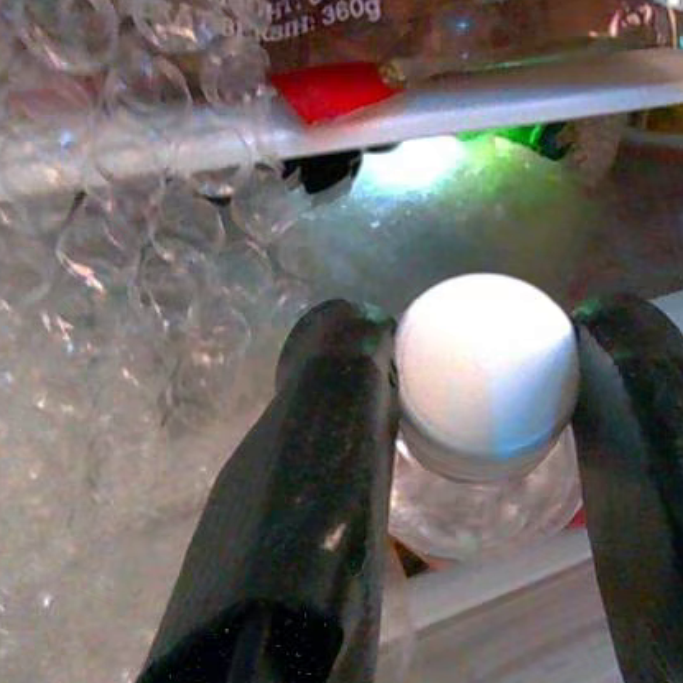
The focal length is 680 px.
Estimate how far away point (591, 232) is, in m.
0.463
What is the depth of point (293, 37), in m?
0.185
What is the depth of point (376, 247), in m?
0.443
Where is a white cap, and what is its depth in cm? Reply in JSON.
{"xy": [486, 344], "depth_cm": 9.1}
